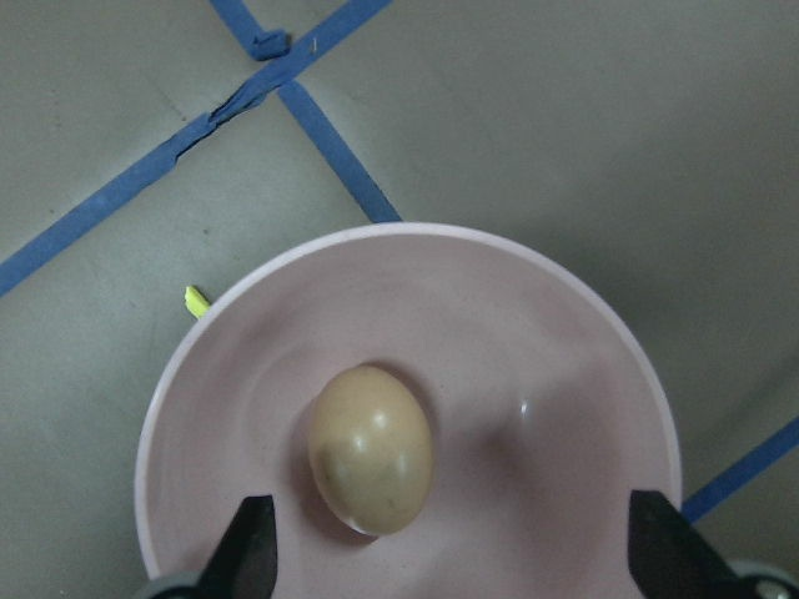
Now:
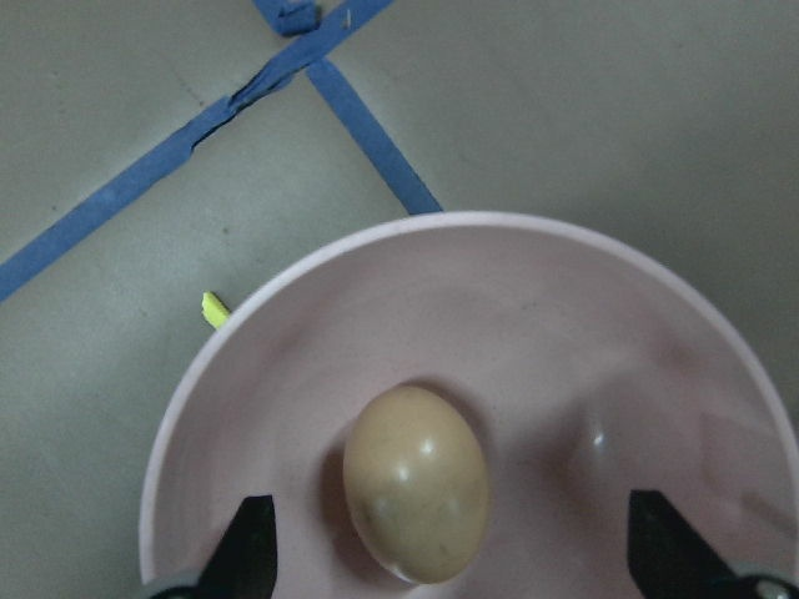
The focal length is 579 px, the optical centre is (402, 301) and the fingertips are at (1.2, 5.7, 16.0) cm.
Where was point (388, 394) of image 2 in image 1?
[347, 373]
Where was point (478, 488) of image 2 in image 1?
[423, 452]
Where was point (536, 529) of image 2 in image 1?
[476, 490]
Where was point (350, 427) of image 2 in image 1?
[314, 401]
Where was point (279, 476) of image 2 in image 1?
[253, 445]
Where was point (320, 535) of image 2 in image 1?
[289, 498]
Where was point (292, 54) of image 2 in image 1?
[265, 76]
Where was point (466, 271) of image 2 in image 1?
[414, 270]
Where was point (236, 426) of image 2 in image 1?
[216, 401]
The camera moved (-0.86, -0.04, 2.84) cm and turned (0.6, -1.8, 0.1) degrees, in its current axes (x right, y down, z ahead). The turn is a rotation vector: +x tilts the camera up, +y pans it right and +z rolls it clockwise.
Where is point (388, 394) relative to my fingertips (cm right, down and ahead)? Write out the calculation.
Same point in image 1: (347, 373)
Lens distortion: small
Without the rotation = (347, 373) rotated by (-0.6, 1.8, -0.1) degrees = (365, 379)
Disparity in x = 365 - 388 = -23 px
Pixels from centre = 365 - 402 = -37 px
Depth = (focal length * move right - pixels from centre * move ahead) / disparity = (579 * (-0.86) - (-37) * 2.84) / (-23) = (-497.94 - (-105.08)) / (-23) = -392.86 / (-23) = 17.1 cm
Right of the camera = (x - centre x) * depth / focal length = (388 - 402) * 17.1 / 579 = -0.4 cm
Down from the camera = (y - centre y) * depth / focal length = (394 - 301) * 17.1 / 579 = 2.7 cm
Offset = (right, down, depth) - fingertips = (-0.4, 2.7, 17.1) - (1.2, 5.7, 16.0) = (-1.6, -3.0, 1.1) cm
Between the fingers? no
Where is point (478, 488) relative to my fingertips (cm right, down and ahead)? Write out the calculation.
Same point in image 1: (423, 452)
Lens distortion: small
Without the rotation = (423, 452) rotated by (-0.6, 1.8, -0.1) degrees = (442, 459)
Disparity in x = 442 - 478 = -36 px
Pixels from centre = 442 - 402 = 40 px
Depth = (focal length * move right - pixels from centre * move ahead) / disparity = (579 * (-0.86) - 40 * 2.84) / (-36) = (-497.94 - 113.6) / (-36) = -611.54 / (-36) = 17.0 cm
Right of the camera = (x - centre x) * depth / focal length = (478 - 402) * 17.0 / 579 = 2.2 cm
Down from the camera = (y - centre y) * depth / focal length = (488 - 301) * 17.0 / 579 = 5.5 cm
Offset = (right, down, depth) - fingertips = (2.2, 5.5, 17.0) - (1.2, 5.7, 16.0) = (1.0, -0.2, 1.0) cm
Between the fingers? maybe
